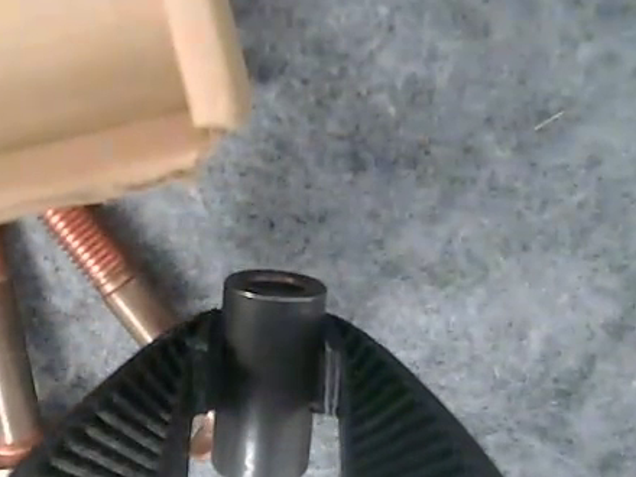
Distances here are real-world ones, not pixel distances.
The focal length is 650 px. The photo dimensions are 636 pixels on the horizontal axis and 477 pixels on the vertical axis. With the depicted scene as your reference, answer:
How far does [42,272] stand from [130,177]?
0.06m

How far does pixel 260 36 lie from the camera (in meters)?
0.12

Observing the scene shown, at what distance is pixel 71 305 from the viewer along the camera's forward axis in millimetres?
142

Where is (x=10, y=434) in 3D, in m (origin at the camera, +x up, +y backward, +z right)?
(-0.042, -0.139, -0.066)

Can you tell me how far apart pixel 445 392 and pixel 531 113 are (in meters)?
0.06

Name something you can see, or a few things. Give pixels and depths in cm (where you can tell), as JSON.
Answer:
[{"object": "box", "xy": [25, 171]}, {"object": "sleeve", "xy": [266, 380], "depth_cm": 11.4}]

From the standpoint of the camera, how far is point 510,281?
0.450 ft

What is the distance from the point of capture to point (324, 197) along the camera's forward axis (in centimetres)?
13.2

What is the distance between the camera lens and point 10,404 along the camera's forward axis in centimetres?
13.8

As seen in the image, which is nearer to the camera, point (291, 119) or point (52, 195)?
point (52, 195)

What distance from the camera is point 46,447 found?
89 mm

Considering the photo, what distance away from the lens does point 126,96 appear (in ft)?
0.41

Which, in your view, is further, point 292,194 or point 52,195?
point 292,194

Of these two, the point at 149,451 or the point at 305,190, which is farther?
the point at 305,190

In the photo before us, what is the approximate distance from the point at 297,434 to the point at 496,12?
0.278 ft

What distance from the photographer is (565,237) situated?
0.13 meters

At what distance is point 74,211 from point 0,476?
6.1 cm

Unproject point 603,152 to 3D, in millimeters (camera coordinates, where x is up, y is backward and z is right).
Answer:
(17, -127, 55)
